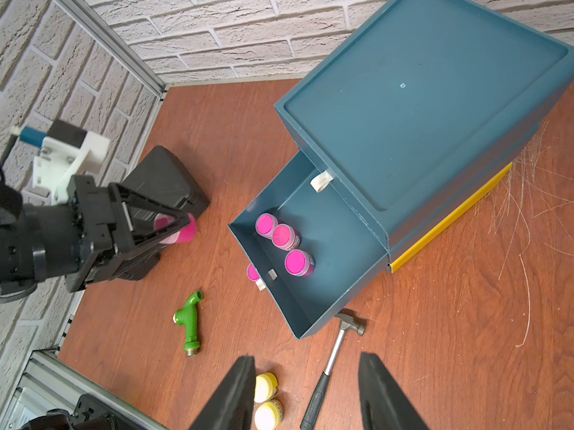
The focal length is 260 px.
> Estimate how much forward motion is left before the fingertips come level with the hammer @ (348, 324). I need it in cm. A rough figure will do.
22
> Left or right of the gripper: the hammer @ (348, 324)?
right
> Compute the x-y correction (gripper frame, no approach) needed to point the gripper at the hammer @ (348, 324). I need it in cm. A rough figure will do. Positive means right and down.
[6, 21]
